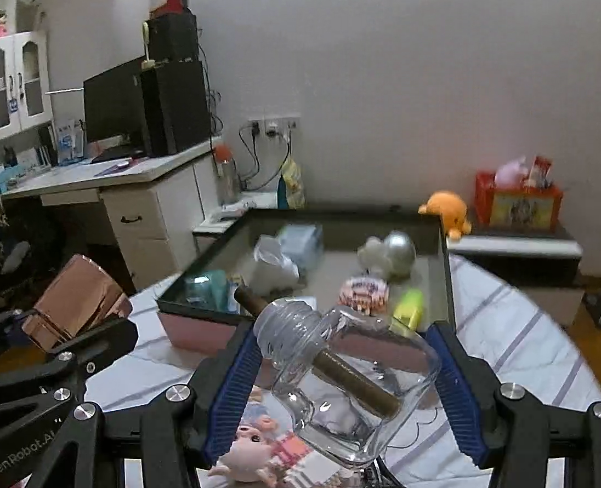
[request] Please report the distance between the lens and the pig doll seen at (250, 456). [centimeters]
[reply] ~18.7 centimeters
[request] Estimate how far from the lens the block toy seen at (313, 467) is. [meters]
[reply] ~0.178 meters
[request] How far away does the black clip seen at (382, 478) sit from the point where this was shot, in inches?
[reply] ~7.0 inches
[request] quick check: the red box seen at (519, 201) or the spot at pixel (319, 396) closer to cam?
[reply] The spot at pixel (319, 396)
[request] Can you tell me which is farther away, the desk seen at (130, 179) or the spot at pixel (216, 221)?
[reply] The spot at pixel (216, 221)
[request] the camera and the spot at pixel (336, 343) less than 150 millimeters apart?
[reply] Yes
